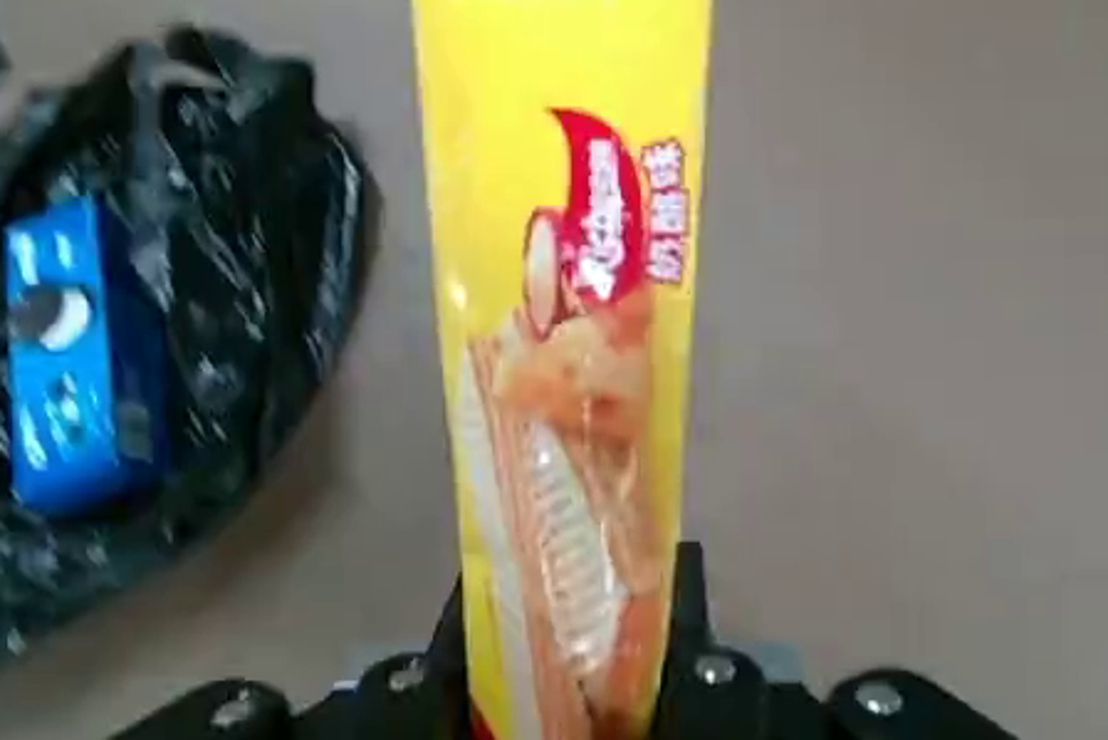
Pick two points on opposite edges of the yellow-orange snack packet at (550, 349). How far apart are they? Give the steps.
True size ≈ 2.4 cm
Opposite edges: (441, 358), (688, 340)
Size in the image = √((688 - 441)² + (358 - 340)²) = 248 px
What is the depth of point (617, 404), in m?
0.090
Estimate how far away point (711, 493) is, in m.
0.490
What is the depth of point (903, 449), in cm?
48.1
